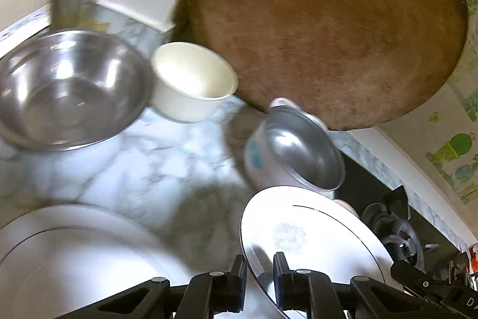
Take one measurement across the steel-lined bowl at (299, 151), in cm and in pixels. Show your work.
Physical size ≈ 12.3 cm
Edges: (253, 132), (340, 187)
Size in pixels = √((340 - 253)² + (187 - 132)²) = 103 px
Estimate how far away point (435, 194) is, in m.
0.66
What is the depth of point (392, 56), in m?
0.29
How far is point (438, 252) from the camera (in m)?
0.58
